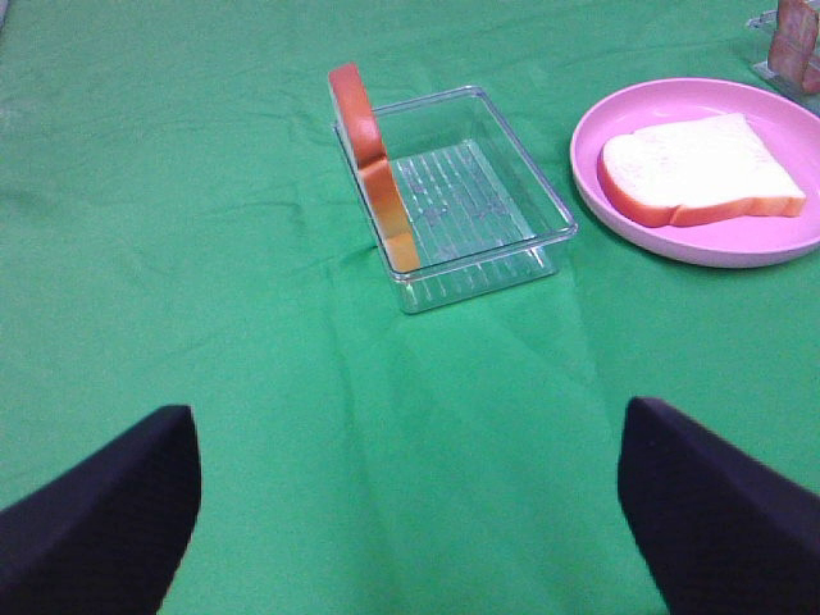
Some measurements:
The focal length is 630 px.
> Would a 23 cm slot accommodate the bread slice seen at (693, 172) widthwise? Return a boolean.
True
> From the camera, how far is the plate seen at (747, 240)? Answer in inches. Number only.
18.4
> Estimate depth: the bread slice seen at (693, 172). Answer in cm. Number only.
49.3
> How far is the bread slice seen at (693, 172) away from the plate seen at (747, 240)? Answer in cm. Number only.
6.6
